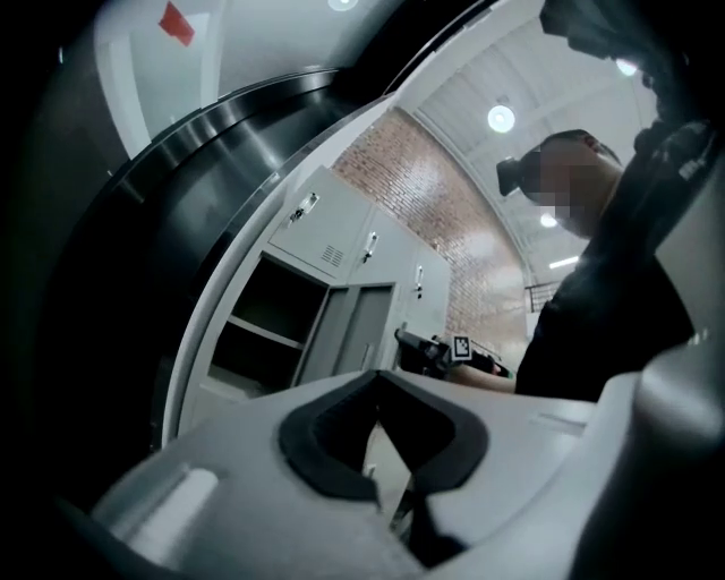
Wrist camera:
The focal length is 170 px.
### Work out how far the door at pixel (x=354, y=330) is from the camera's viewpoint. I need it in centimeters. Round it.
42 cm.

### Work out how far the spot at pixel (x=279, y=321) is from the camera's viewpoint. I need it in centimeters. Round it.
62 cm.

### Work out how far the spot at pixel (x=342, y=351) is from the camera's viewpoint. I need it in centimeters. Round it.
41 cm.

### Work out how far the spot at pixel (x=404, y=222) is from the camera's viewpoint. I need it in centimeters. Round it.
147 cm.

